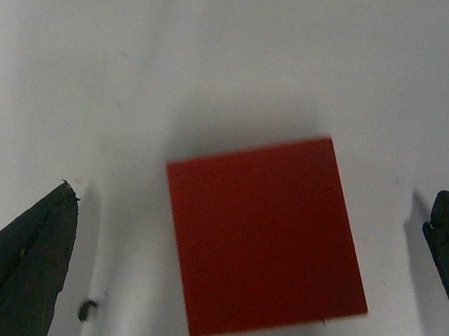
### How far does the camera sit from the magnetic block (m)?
0.085 m

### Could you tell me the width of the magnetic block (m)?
0.035 m

